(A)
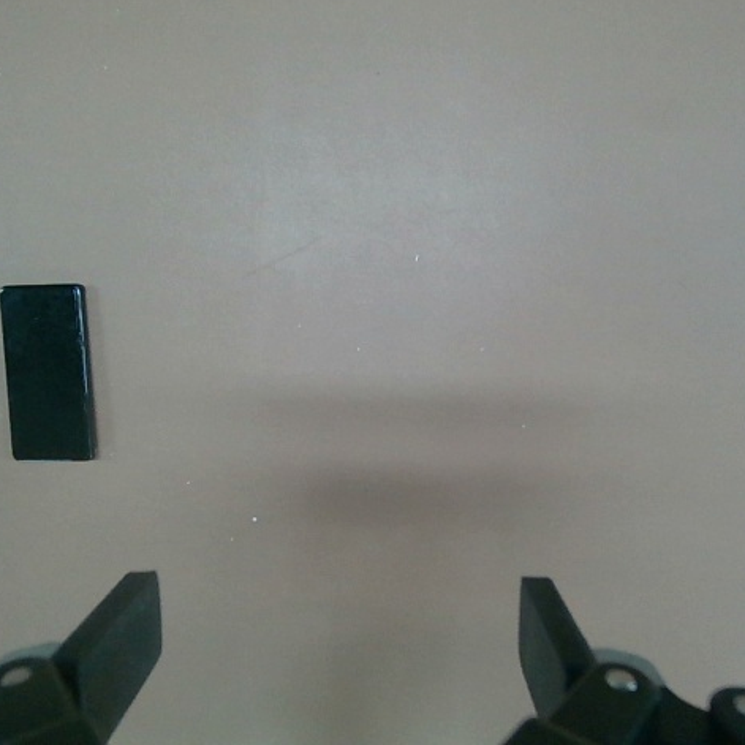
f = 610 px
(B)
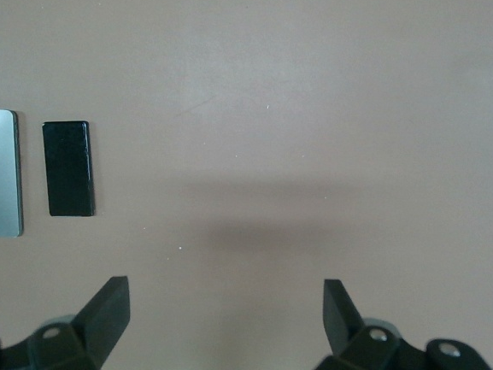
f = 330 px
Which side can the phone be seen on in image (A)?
Left

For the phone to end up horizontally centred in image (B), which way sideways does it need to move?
Right

